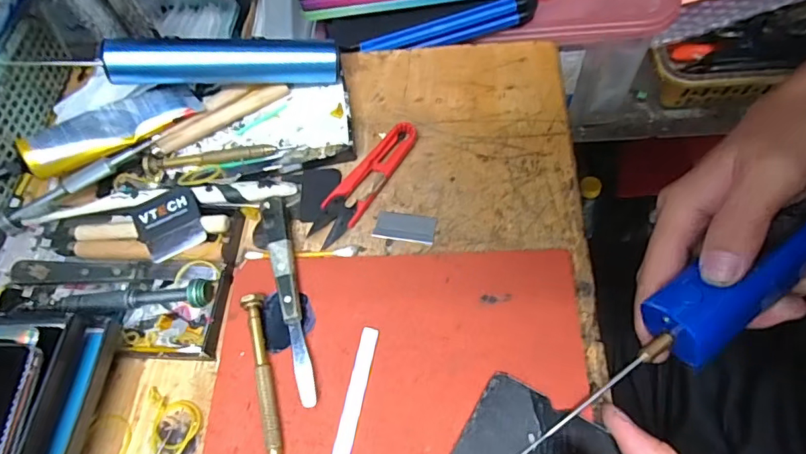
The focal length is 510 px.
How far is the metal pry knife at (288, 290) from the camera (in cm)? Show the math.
Opposite edges: (270, 199), (308, 407)
Actual size parallel to the image plane ≈ 12.5 cm
Apparent size = sqrt((308 - 270)^2 + (407 - 199)^2) = 211 px
Depth = focal length * actual size / apparent size = 510 * 12.5 / 211 = 30.2 cm
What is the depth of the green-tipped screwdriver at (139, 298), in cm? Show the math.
Opposite edges: (54, 302), (213, 296)
Actual size parallel to the image plane ≈ 9.6 cm
Apparent size = sqrt((213 - 54)^2 + (302 - 296)^2) = 159 px
Depth = focal length * actual size / apparent size = 510 * 9.6 / 159 = 30.8 cm
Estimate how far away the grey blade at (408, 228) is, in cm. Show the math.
Opposite edges: (375, 223), (435, 232)
Actual size parallel to the image plane ≈ 3.9 cm
Apparent size = sqrt((435 - 375)^2 + (232 - 223)^2) = 61 px
Depth = focal length * actual size / apparent size = 510 * 3.9 / 61 = 32.6 cm
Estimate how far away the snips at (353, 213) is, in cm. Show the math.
Opposite edges: (405, 122), (309, 236)
Actual size parallel to the image plane ≈ 9.8 cm
Apparent size = sqrt((405 - 309)^2 + (236 - 122)^2) = 149 px
Depth = focal length * actual size / apparent size = 510 * 9.8 / 149 = 33.5 cm
